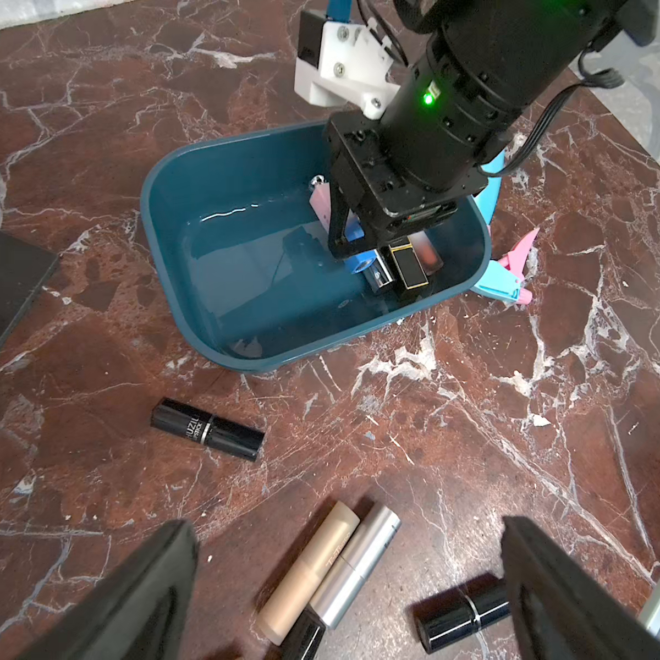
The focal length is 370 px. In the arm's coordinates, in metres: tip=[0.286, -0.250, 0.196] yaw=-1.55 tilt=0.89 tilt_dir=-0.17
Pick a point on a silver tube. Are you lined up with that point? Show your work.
Silver tube: at (358, 566)
Where the gripper would land if lowered straight down: (288, 509)
Offset right in the picture ≈ 0.045 m
Offset up in the picture ≈ -0.032 m
Picture right, in the arm's axes = (cos(yaw), sin(yaw)) = (cos(-1.55), sin(-1.55)) = (0.021, -1.000)
Picture up, in the arm's axes = (-sin(yaw), cos(yaw)) = (1.000, 0.021)
Move = offset right × picture right + offset up × picture up = 0.045 × (0.021, -1.000) + (-0.032) × (1.000, 0.021) = (-0.031, -0.046) m
New position = tip + move = (0.286, -0.250) + (-0.031, -0.046) = (0.255, -0.296) m
Distance to move = √((-0.031)² + (-0.046)²) = 0.055 m
Lined up (within 0.02 m)? 0.055 ≥ 0.02, so no
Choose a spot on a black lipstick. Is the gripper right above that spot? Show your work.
Black lipstick: at (460, 620)
Where the gripper would land if lowered straight down: (288, 509)
Offset right in the picture ≈ 0.118 m
Offset up in the picture ≈ -0.065 m
Picture right, in the arm's axes = (cos(yaw), sin(yaw)) = (cos(-1.55), sin(-1.55)) = (0.021, -1.000)
Picture up, in the arm's axes = (-sin(yaw), cos(yaw)) = (1.000, 0.021)
Move = offset right × picture right + offset up × picture up = 0.118 × (0.021, -1.000) + (-0.065) × (1.000, 0.021) = (-0.063, -0.119) m
New position = tip + move = (0.286, -0.250) + (-0.063, -0.119) = (0.223, -0.369) m
Distance to move = √((-0.063)² + (-0.119)²) = 0.135 m
Lined up (within 0.02 m)? 0.135 ≥ 0.02, so no
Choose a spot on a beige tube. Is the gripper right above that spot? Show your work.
Beige tube: at (312, 571)
Where the gripper would land if lowered straight down: (288, 509)
Offset right in the picture ≈ 0.016 m
Offset up in the picture ≈ -0.034 m
Picture right, in the arm's axes = (cos(yaw), sin(yaw)) = (cos(-1.55), sin(-1.55)) = (0.021, -1.000)
Picture up, in the arm's axes = (-sin(yaw), cos(yaw)) = (1.000, 0.021)
Move = offset right × picture right + offset up × picture up = 0.016 × (0.021, -1.000) + (-0.034) × (1.000, 0.021) = (-0.034, -0.017) m
New position = tip + move = (0.286, -0.250) + (-0.034, -0.017) = (0.252, -0.267) m
Distance to move = √((-0.034)² + (-0.017)²) = 0.038 m
Lined up (within 0.02 m)? 0.038 ≥ 0.02, so no
